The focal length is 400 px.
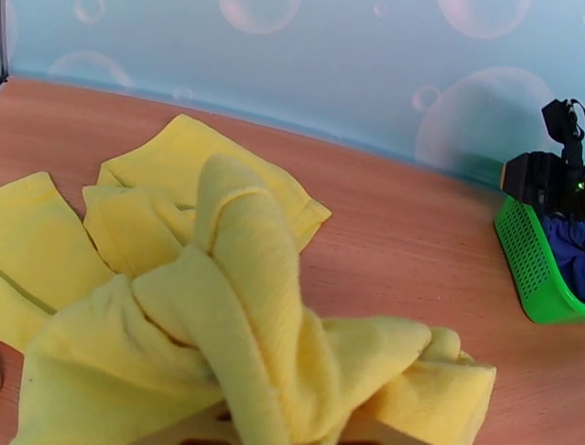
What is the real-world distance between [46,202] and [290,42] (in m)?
0.36

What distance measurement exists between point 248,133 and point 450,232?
300 mm

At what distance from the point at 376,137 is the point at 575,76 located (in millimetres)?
382

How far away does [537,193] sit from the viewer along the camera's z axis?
40.6 centimetres

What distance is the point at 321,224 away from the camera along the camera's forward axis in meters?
0.45

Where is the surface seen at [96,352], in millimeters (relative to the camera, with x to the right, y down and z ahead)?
(-52, 35, 94)

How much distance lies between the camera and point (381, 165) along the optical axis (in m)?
0.55

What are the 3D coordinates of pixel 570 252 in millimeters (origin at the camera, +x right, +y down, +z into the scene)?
(401, 46, 467)

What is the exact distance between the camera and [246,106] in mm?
570

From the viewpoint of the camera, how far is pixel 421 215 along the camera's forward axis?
1.683 ft

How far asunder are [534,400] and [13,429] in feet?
1.75

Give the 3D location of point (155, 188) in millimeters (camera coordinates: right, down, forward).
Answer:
(-142, -35, 397)

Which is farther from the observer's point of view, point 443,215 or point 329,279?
point 443,215

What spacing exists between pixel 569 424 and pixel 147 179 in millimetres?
599

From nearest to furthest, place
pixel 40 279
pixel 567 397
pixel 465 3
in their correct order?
pixel 40 279, pixel 567 397, pixel 465 3

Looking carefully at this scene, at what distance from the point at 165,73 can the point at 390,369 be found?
1.783 ft

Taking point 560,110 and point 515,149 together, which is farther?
point 515,149

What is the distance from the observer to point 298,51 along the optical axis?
1.666 ft

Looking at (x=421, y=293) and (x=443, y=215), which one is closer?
(x=421, y=293)

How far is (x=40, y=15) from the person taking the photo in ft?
1.39

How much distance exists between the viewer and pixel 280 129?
54.0 cm

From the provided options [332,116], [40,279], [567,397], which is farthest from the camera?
[332,116]

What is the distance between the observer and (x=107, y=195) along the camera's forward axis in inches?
14.53
